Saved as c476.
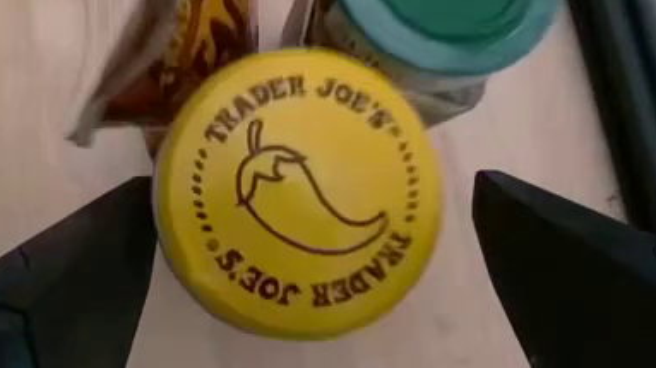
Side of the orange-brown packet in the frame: left.
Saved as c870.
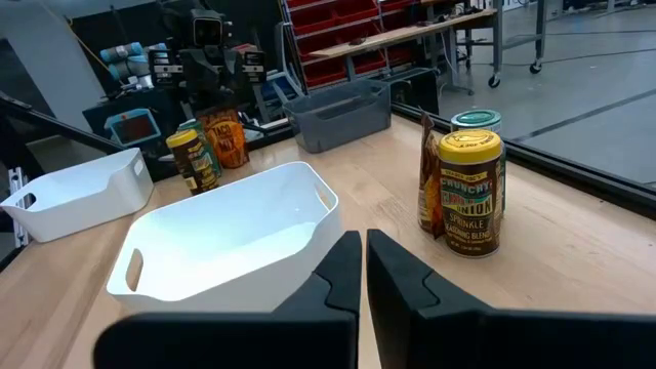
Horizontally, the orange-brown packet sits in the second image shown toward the right.
